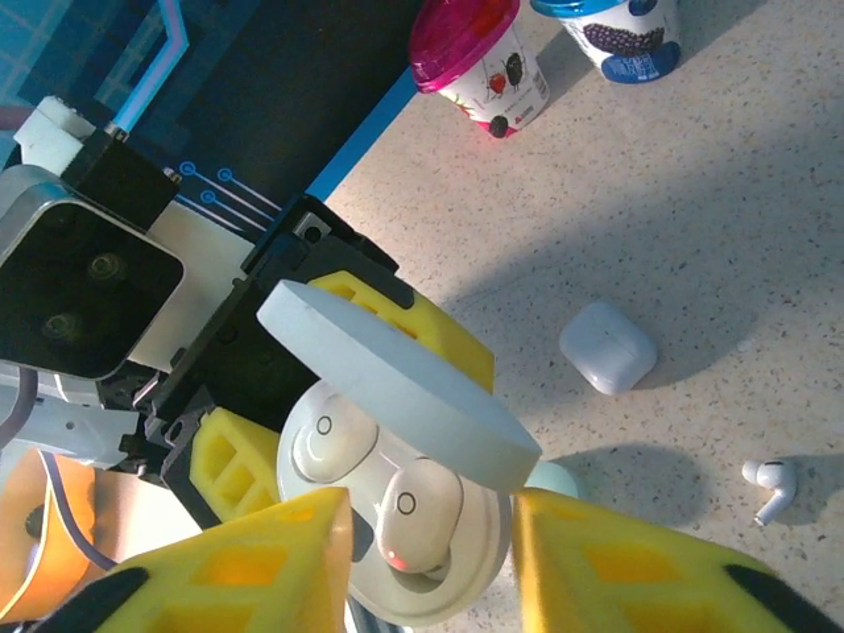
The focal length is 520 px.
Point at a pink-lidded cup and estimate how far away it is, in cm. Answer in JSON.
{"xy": [470, 58], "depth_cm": 38.7}
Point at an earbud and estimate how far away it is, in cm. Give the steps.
Location: (420, 508)
Opposite edges: (381, 506), (455, 526)
Size in pixels = sqrt((455 - 381)^2 + (526 - 506)^2) = 77 px
Real size ≈ 1.5 cm
Depth = focal length * real size / size in pixels = 520 * 1.5 / 77 = 10.1 cm
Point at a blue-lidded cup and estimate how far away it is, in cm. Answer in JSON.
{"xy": [628, 38], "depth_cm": 35.6}
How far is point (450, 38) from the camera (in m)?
0.395
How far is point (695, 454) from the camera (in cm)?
28.4
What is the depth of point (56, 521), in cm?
64.1
